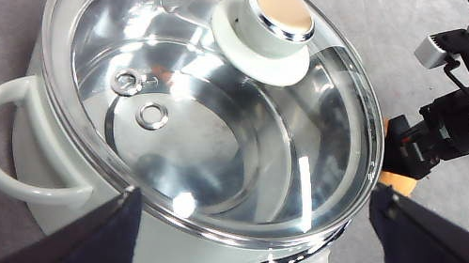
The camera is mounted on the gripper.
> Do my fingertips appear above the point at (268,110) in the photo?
no
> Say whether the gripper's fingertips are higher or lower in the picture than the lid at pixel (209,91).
lower
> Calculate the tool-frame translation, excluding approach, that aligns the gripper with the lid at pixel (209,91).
left by 4.7 cm; down by 5.4 cm
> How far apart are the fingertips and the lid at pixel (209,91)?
approximately 29.0 cm
